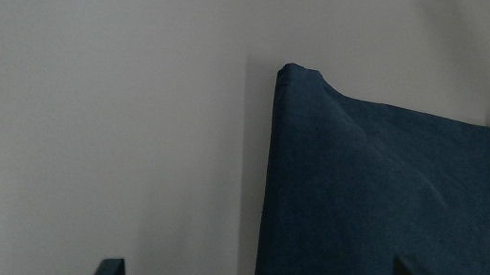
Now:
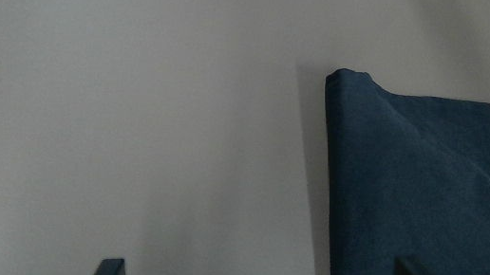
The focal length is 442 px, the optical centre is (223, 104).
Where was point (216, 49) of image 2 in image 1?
[229, 49]
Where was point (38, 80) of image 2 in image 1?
[62, 73]
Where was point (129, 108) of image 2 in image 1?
[148, 102]
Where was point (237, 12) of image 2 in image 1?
[250, 14]
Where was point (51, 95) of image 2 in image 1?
[75, 88]
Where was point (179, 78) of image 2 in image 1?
[194, 75]
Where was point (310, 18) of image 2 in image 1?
[319, 21]
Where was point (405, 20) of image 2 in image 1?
[409, 25]
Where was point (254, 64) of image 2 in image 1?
[266, 64]
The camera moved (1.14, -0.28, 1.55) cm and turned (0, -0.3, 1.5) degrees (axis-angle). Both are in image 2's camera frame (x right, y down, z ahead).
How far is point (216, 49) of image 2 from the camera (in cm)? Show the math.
Match in image 1: (229, 49)
Lens distortion: small
With the camera's turn undone = (229, 49) rotated by (0, 0.3, -1.5) degrees = (230, 49)
Parallax in x = 230 − 216 = 14 px
Pixels from centre = 230 − 223 = 7 px
Depth = (focal length × move right − pixels from centre × move ahead) ÷ parallax = (442 × 1.14 − 7 × 1.55) ÷ 14 = (503.88 − 10.85) ÷ 14 = 493.03 ÷ 14 = 35.2 cm
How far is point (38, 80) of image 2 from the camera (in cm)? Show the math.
Match in image 1: (62, 73)
Lens distortion: small
With the camera's turn undone = (62, 73) rotated by (0, 0.3, -1.5) degrees = (64, 77)
Parallax in x = 64 − 38 = 26 px
Pixels from centre = 64 − 223 = -159 px
Depth = (focal length × move right − pixels from centre × move ahead) ÷ parallax = (442 × 1.14 − (-159) × 1.55) ÷ 26 = (503.88 − (-246.45)) ÷ 26 = 750.33 ÷ 26 = 28.9 cm
